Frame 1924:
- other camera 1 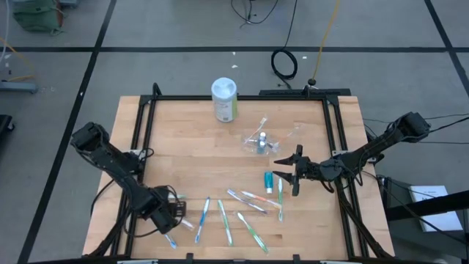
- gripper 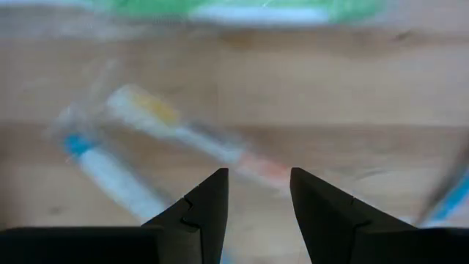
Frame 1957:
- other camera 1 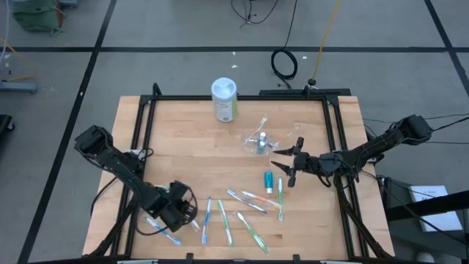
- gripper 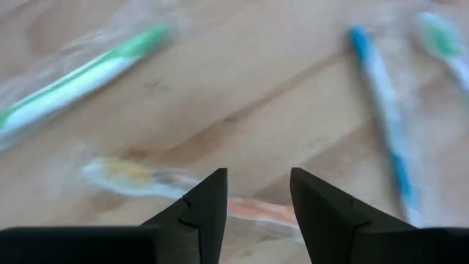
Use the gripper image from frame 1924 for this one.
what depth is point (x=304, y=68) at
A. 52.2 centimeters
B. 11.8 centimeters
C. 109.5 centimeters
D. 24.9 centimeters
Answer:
B
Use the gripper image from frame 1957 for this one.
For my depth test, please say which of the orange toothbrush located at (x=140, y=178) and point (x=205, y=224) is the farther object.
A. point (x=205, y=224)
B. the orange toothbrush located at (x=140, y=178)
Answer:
B
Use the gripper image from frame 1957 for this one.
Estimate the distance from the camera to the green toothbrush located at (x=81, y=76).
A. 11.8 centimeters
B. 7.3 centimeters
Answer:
A
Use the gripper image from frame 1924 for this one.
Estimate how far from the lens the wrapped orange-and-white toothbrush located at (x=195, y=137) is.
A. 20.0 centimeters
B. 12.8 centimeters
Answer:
B
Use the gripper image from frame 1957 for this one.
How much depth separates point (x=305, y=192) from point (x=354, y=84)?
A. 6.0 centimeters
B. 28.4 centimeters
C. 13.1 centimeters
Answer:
A
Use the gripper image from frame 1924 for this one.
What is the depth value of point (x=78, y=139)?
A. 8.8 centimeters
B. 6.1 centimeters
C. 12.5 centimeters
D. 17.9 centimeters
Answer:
C
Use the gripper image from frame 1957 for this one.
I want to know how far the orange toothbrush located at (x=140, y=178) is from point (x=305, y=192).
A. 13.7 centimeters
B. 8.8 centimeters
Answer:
B
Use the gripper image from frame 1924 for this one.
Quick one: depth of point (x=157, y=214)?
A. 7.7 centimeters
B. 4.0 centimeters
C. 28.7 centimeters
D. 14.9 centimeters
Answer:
D
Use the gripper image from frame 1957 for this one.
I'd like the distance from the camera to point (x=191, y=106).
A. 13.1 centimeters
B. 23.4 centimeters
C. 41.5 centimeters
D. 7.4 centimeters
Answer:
A
